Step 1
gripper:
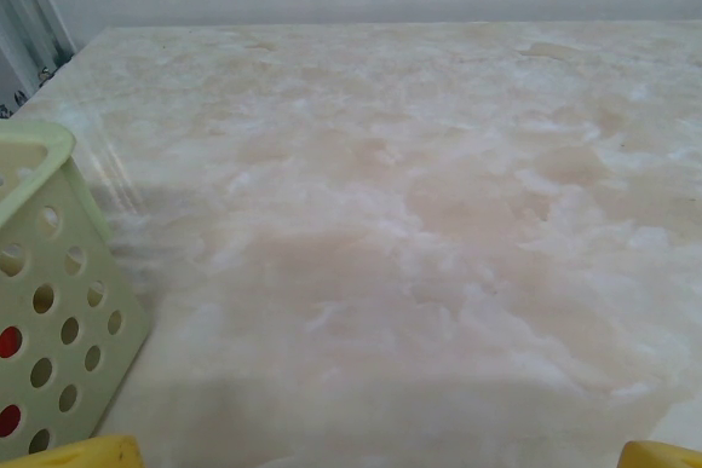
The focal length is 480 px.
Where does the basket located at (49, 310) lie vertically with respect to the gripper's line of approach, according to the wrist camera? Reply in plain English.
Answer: Approximately 0.6cm up.
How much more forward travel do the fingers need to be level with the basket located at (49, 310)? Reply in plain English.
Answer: 5.2cm forward.
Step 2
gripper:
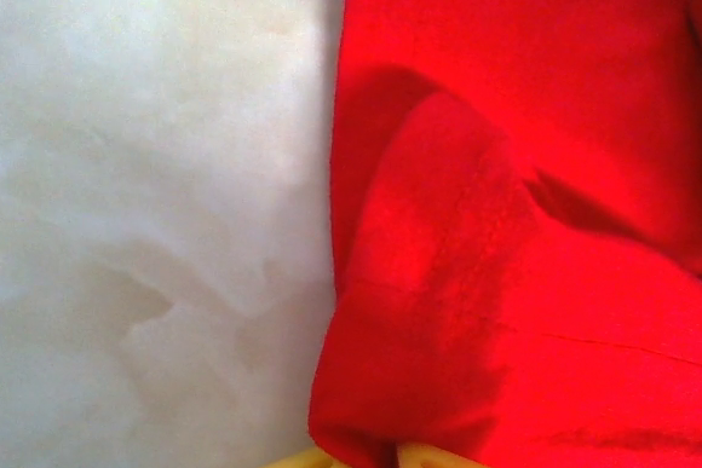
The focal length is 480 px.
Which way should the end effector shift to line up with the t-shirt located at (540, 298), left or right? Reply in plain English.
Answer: Right, that's it.
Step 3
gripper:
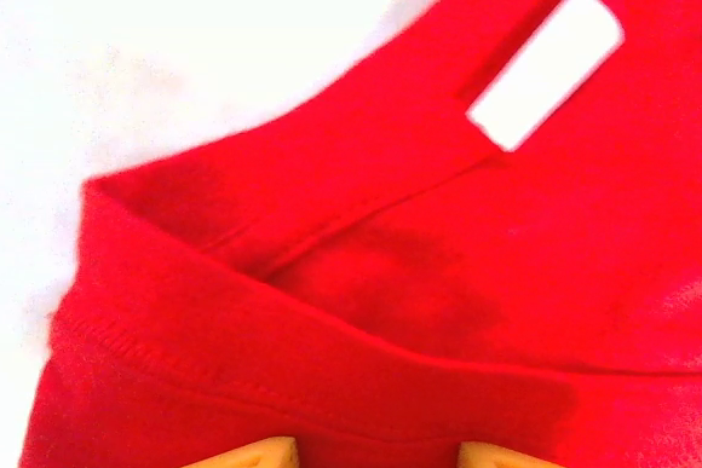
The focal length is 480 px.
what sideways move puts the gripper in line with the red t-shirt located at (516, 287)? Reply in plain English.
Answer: Close to 2.6cm to the right.
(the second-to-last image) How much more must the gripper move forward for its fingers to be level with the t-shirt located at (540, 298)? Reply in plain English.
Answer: Around 1.9cm to go.
